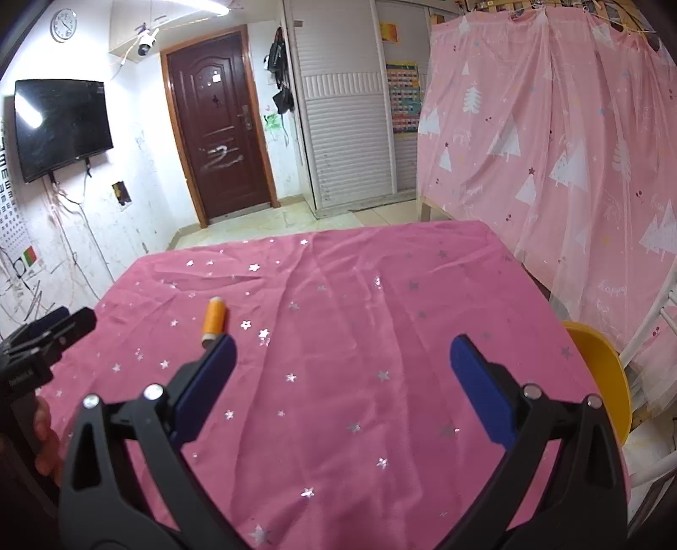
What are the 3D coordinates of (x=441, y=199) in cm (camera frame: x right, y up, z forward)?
(62.1, 43.2, 154.6)

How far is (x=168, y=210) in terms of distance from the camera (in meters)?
2.26

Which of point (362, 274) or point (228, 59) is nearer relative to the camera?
point (362, 274)

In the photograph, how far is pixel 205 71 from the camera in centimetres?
174.1

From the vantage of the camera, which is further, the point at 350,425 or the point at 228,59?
the point at 228,59

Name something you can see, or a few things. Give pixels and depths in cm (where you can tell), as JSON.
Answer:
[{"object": "yellow container", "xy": [601, 372]}, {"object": "white chair", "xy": [649, 317]}, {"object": "pink curtain", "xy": [550, 148], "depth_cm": 77.5}]

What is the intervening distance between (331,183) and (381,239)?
193.9cm

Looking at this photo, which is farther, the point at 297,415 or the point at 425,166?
the point at 425,166

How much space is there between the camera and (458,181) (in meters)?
1.36

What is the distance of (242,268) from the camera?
0.30 meters

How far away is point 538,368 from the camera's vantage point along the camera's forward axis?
0.461 feet

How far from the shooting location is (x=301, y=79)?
1.59 metres

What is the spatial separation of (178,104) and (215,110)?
1.357 feet

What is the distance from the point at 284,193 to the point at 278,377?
8.886 feet

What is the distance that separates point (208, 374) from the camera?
0.08m

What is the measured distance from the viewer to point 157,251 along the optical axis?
1.89m

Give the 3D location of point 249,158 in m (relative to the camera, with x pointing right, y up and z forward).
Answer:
(-0.958, 1.111, 2.382)

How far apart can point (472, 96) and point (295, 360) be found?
1532 mm
